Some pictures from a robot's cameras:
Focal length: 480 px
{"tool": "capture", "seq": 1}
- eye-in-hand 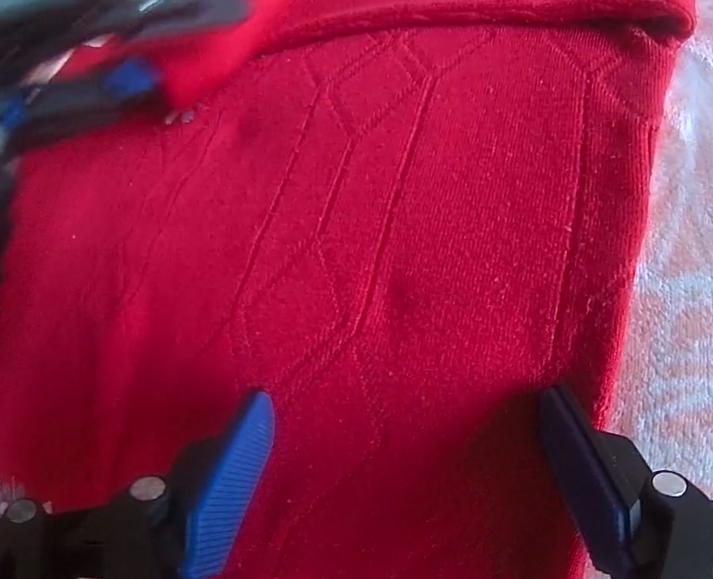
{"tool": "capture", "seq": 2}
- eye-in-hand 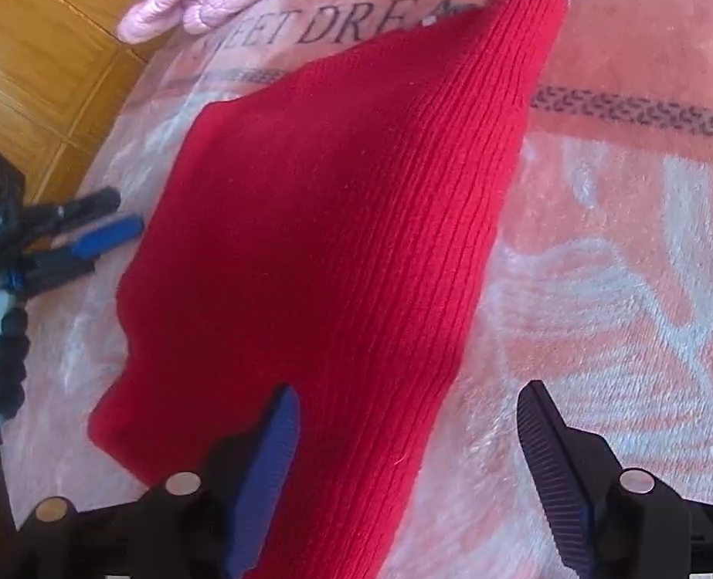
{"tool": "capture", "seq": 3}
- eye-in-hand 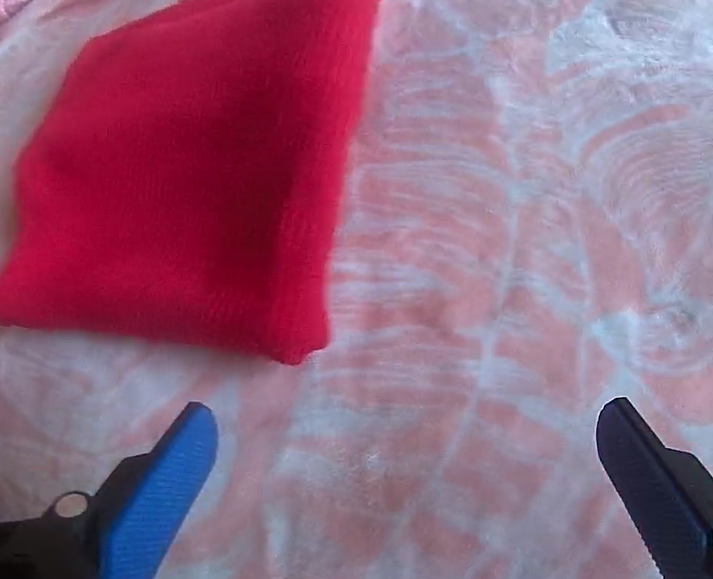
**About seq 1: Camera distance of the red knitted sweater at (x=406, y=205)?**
~5.9 in

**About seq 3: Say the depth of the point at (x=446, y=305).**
~7.4 in

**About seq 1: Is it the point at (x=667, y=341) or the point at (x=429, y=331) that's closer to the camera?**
the point at (x=667, y=341)

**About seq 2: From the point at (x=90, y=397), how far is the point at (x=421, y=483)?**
~12.0 in

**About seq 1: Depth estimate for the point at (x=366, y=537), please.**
~4.4 in

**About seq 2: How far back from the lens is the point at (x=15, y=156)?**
~48.9 in

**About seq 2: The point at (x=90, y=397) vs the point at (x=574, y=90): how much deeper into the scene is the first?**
~6.6 in

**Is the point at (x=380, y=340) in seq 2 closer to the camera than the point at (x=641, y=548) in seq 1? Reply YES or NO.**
NO

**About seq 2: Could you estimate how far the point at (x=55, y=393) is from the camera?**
~15.6 in

